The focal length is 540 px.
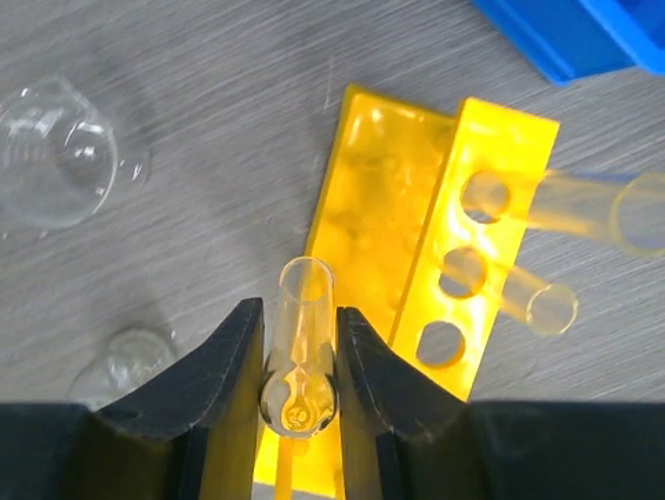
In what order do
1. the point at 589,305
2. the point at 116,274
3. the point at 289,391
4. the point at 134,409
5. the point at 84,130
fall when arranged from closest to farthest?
the point at 134,409, the point at 289,391, the point at 84,130, the point at 116,274, the point at 589,305

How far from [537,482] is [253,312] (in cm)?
10.7

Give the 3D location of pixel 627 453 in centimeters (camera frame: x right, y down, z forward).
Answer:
(1.8, 1.2, 3.3)

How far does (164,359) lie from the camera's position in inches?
12.06

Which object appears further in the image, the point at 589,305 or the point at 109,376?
the point at 589,305

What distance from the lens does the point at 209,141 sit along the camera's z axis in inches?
11.46

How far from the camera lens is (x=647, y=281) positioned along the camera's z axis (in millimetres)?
325

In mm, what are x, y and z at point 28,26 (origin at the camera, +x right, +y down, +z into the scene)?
(-158, -116, 273)

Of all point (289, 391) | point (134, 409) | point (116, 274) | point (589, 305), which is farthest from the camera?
point (589, 305)

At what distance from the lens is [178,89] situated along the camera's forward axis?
0.285 metres

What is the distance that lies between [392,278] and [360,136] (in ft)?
0.249

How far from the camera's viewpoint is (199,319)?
30.8 centimetres

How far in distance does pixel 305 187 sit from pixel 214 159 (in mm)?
52

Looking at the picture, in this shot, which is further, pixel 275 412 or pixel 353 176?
pixel 353 176

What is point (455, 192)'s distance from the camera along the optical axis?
21.3cm

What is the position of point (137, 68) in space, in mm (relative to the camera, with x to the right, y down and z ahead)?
(-103, -96, 281)

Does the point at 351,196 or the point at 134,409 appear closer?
the point at 134,409

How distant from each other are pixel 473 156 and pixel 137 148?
17.8 cm

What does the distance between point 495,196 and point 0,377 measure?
290mm

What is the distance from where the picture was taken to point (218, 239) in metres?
0.301

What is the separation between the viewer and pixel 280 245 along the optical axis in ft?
0.997

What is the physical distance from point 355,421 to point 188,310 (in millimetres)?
233

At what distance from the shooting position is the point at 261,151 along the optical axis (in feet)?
0.965
